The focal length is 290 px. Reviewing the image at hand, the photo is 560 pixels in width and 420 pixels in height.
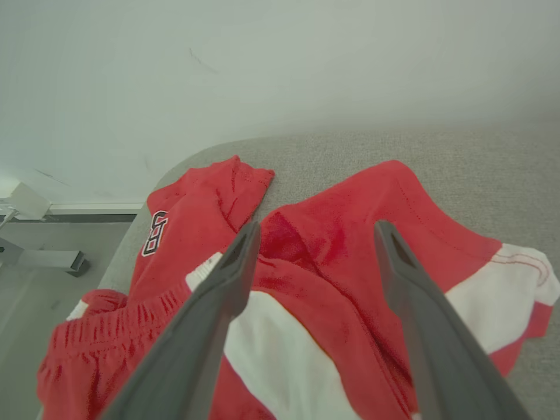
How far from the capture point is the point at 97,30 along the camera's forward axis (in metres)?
0.358

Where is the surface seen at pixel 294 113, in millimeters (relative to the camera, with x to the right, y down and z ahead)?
(20, -133, 391)

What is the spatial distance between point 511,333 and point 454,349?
0.092 meters

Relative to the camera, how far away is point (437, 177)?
21.1 centimetres

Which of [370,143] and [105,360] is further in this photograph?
[370,143]

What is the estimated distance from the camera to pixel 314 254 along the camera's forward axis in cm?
16.9

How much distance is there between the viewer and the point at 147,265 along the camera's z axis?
0.612 feet

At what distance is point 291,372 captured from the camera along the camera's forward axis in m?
0.133

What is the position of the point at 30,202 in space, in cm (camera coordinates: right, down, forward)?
(-57.0, -1.7, 70.1)

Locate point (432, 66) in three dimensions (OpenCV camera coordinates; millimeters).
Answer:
(173, -164, 300)

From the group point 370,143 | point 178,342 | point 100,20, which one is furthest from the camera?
point 100,20

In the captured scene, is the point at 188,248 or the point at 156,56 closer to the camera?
the point at 188,248

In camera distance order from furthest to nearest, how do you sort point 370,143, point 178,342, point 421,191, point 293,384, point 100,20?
1. point 100,20
2. point 370,143
3. point 421,191
4. point 293,384
5. point 178,342

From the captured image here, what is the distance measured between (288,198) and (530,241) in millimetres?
167

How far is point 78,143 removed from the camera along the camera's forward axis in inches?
21.08

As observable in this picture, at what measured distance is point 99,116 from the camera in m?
0.472

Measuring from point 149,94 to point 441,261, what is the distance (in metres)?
0.428

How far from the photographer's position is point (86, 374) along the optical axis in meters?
0.133

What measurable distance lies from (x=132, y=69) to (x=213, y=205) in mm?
294

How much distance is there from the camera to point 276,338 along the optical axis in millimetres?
141

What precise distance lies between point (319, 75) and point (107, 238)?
0.649 meters

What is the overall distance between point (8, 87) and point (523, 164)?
684mm

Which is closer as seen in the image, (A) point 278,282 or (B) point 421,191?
(A) point 278,282
